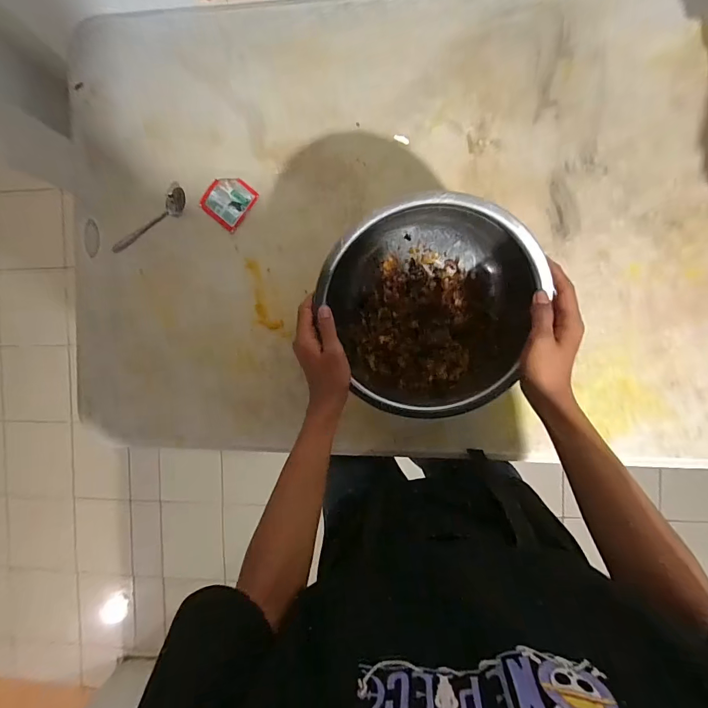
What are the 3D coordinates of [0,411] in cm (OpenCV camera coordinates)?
(-139.4, 22.2, 145.2)

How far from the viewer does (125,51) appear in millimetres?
616

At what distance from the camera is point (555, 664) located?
24.4 cm

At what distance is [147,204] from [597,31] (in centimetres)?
76.0

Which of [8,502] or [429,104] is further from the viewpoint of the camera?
[8,502]

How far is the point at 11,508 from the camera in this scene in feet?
4.738

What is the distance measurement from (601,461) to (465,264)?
290 mm

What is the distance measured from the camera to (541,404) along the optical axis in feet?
1.502

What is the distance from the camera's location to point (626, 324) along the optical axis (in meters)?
0.627

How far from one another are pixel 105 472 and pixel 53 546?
0.398 meters

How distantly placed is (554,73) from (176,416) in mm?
825

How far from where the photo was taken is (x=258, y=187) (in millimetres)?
641

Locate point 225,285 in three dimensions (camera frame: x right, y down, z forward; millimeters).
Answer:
(-226, -121, 653)

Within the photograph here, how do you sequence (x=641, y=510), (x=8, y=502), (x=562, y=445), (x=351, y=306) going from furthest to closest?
(x=8, y=502) → (x=351, y=306) → (x=562, y=445) → (x=641, y=510)

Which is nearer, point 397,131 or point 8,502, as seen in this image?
point 397,131

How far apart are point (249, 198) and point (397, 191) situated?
0.248 m

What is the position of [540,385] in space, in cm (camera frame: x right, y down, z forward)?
(20.5, 3.4, 44.8)

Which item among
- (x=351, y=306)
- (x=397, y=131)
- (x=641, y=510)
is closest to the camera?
(x=641, y=510)

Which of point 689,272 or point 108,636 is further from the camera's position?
point 108,636

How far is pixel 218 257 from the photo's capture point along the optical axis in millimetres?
647

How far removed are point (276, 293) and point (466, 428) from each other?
15.38 inches

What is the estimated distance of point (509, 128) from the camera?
612 mm

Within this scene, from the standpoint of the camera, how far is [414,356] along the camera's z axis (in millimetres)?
564
